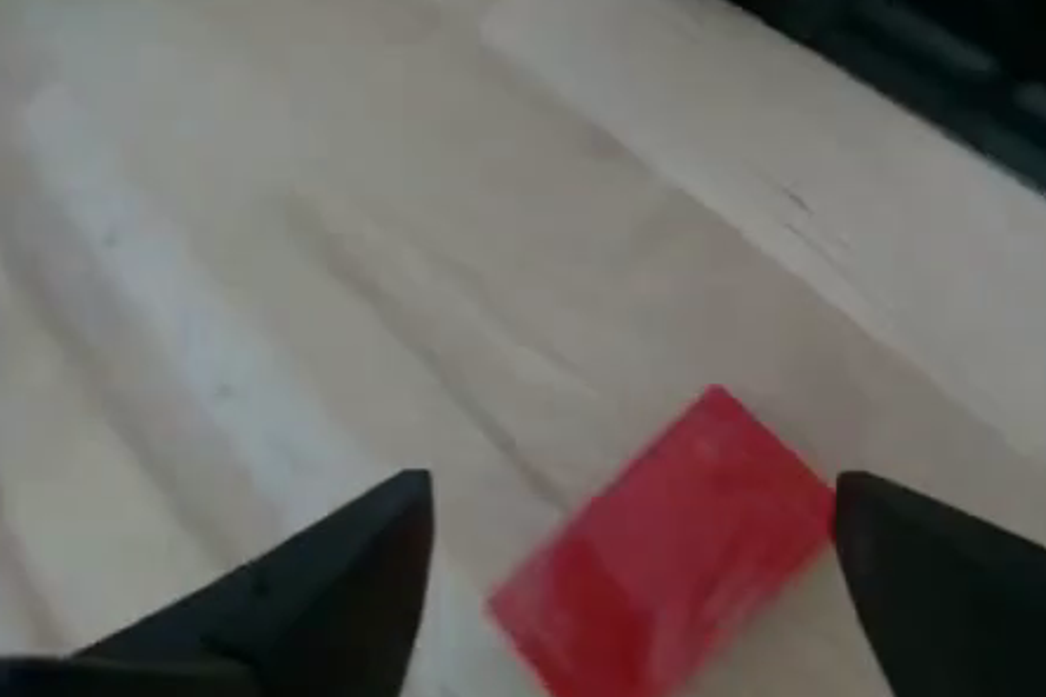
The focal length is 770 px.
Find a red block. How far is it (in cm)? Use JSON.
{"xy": [670, 566], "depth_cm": 13.7}
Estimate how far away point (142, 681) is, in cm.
4.6
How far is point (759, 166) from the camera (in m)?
0.168
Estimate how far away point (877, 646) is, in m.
0.095
